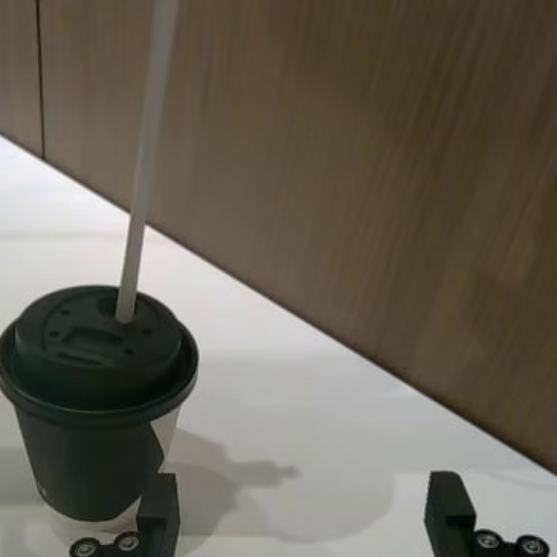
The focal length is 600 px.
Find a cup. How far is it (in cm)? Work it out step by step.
Position in the image: (98, 385)
Endpoints: (22, 433), (196, 368)
Size in pixels = sqrt((196 - 22)^2 + (433 - 368)^2) = 186 px
Real size ≈ 8.2 cm
Distance = focal length * real size / size in pixels = 600 * 8.2 / 186 = 26.5 cm
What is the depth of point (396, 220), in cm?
41.2
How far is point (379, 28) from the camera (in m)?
0.368
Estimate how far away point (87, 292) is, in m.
0.289
